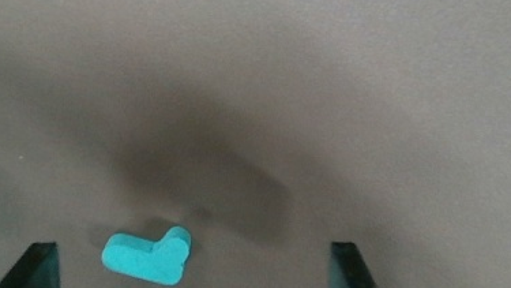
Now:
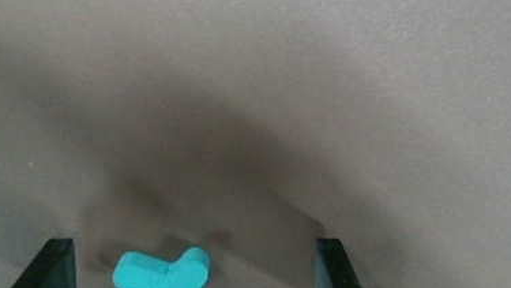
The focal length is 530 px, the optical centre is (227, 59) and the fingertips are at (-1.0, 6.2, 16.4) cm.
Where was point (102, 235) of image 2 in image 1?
[91, 219]
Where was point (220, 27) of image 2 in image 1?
[188, 24]
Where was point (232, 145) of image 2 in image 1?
[207, 131]
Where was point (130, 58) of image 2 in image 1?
[107, 55]
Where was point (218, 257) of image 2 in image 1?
[199, 234]
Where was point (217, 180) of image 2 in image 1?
[195, 164]
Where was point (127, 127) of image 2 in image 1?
[108, 119]
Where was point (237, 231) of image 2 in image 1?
[216, 210]
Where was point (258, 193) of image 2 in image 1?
[234, 174]
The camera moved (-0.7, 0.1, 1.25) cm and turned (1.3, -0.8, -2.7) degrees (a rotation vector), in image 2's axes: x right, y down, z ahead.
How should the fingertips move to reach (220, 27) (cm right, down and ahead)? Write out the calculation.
Match in image 1: (188, 24)
Lens distortion: small
With the camera's turn undone = (188, 24) rotated by (-1.3, 0.8, 2.7) degrees = (197, 34)
Parallax in x = 197 - 220 = -23 px
Pixels from centre = 197 - 227 = -30 px
Depth = (focal length × move right - pixels from centre × move ahead) / parallax = (530 × (-0.7) - (-30) × 1.25) / (-23) = (-371 - (-37.5)) / (-23) = -333.5 / (-23) = 14.5 cm
Right of the camera = (x - centre x) × depth / focal length = (220 - 227) × 14.5 / 530 = -0.2 cm
Down from the camera = (y - centre y) × depth / focal length = (27 - 59) × 14.5 / 530 = -0.9 cm
Offset = (right, down, depth) - fingertips = (-0.2, -0.9, 14.5) - (-1.0, 6.2, 16.4) = (0.8, -7.1, -1.9) cm
Would closing now pinch that exact spot? no
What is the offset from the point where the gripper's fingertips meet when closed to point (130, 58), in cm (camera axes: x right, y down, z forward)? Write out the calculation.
Match in image 1: (107, 55)
Lens distortion: small
With the camera's turn undone = (107, 55) rotated by (-1.3, 0.8, 2.7) degrees = (115, 62)
Parallax in x = 115 - 130 = -15 px
Pixels from centre = 115 - 227 = -112 px
Depth = (focal length × move right - pixels from centre × move ahead) / parallax = (530 × (-0.7) - (-112) × 1.25) / (-15) = (-371 - (-140)) / (-15) = -231 / (-15) = 15.4 cm
Right of the camera = (x - centre x) × depth / focal length = (130 - 227) × 15.4 / 530 = -2.8 cm
Down from the camera = (y - centre y) × depth / focal length = (58 - 59) × 15.4 / 530 = 0.0 cm
Offset = (right, down, depth) - fingertips = (-2.8, 0.0, 15.4) - (-1.0, 6.2, 16.4) = (-1.8, -6.2, -1.0) cm
Would closing now pinch that exact spot? no
